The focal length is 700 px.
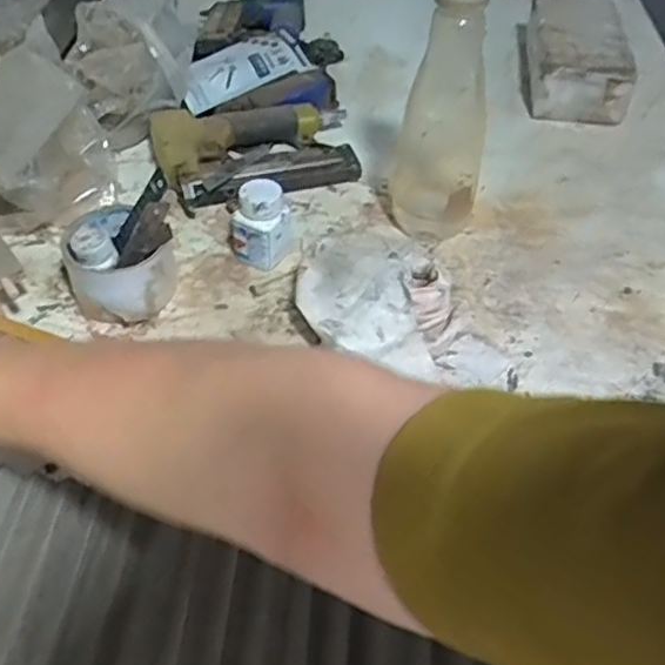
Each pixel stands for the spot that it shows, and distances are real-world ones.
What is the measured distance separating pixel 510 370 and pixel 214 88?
471mm

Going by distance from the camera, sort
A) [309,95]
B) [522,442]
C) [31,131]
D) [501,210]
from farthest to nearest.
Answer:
[309,95], [501,210], [31,131], [522,442]

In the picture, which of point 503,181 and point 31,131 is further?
point 503,181

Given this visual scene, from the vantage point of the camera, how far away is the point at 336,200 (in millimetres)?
730

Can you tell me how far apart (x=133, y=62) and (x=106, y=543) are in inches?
19.66

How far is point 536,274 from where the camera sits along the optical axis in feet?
2.110

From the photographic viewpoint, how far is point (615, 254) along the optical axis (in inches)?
25.98

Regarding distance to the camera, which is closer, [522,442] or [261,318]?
[522,442]

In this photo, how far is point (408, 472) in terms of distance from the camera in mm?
200

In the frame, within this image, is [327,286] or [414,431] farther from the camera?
[327,286]

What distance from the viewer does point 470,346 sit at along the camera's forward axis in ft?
1.863

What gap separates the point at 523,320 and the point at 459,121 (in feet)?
0.590

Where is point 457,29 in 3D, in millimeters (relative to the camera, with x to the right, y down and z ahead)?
(98, -237, 544)

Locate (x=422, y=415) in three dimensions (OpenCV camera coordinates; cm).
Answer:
(2.7, 2.5, 20.9)

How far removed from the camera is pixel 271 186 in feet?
1.941

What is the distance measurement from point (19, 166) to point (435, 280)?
37.5cm

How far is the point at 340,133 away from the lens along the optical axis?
798 mm

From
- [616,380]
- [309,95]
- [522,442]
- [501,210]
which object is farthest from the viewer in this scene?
[309,95]

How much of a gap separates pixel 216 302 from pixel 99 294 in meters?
0.098

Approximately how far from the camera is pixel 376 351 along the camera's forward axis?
0.527 m

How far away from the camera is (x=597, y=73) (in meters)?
0.779

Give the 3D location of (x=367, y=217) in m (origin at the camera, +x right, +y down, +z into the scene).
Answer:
(0.035, -0.115, 0.701)

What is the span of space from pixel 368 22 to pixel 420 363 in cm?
80.3
